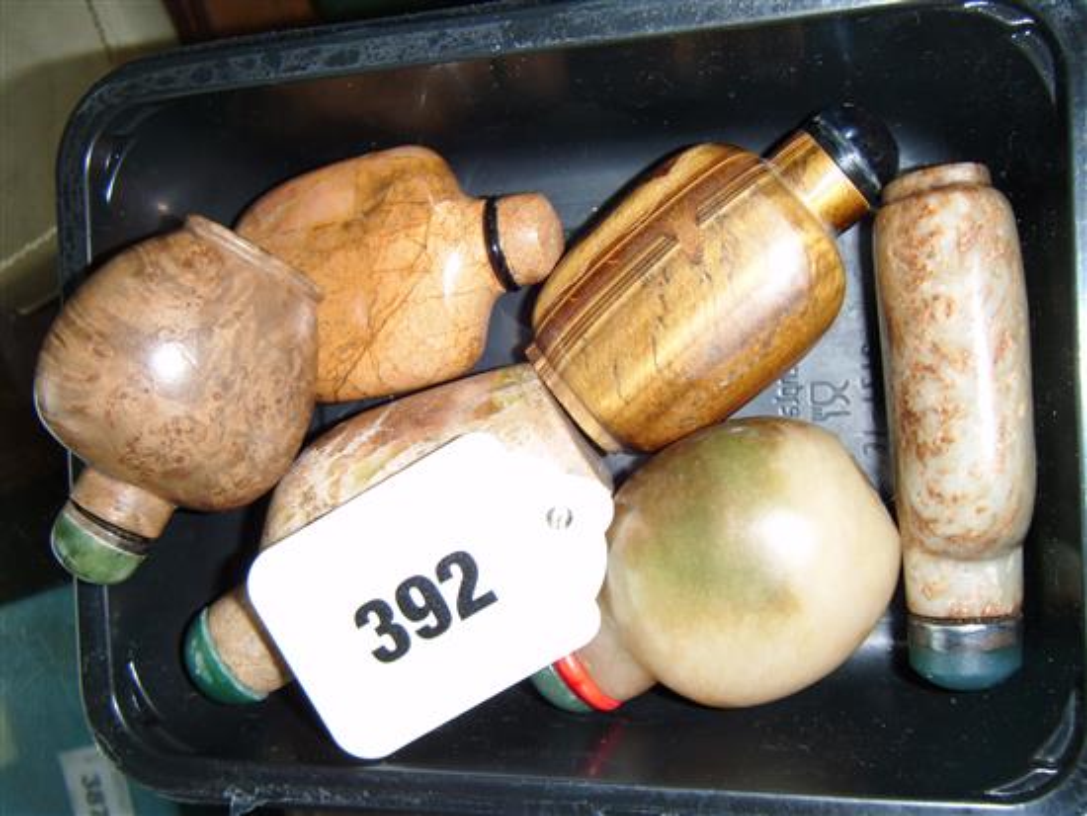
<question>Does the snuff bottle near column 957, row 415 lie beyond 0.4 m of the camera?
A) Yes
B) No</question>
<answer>B</answer>
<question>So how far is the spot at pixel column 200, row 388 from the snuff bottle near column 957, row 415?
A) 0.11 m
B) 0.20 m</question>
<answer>A</answer>
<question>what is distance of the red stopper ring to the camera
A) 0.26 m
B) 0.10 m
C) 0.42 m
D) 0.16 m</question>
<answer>A</answer>
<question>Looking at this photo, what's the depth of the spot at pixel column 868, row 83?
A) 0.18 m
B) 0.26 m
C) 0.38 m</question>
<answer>B</answer>
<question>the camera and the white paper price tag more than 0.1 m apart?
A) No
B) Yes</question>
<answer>B</answer>
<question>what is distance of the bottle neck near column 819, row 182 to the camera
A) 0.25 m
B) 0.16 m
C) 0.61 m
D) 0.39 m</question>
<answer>A</answer>
